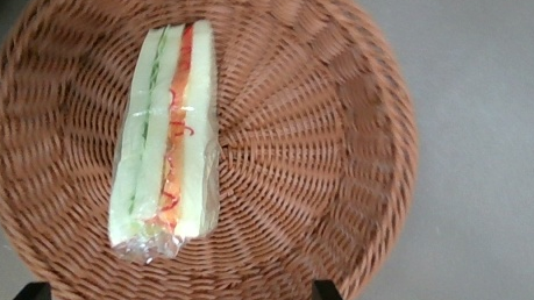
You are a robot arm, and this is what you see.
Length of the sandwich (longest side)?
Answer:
~14.9 cm
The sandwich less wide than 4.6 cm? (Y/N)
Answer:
N
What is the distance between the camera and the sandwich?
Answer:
~27.3 cm
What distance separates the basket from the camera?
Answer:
~32.3 cm
